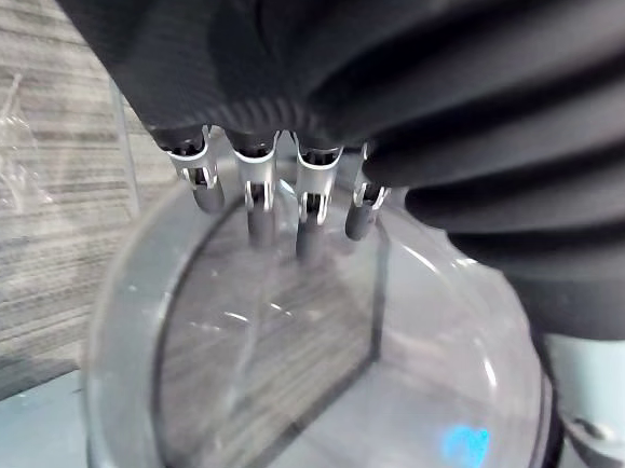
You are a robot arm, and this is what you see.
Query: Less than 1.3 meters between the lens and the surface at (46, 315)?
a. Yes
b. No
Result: a
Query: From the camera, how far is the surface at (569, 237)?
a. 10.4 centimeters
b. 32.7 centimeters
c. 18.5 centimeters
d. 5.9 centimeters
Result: d
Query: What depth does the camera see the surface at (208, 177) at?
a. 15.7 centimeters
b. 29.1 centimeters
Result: a
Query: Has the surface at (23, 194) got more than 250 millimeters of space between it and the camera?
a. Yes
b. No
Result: a
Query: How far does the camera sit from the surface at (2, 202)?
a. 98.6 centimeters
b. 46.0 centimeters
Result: b
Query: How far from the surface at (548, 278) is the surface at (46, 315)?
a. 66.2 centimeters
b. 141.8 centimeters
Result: a
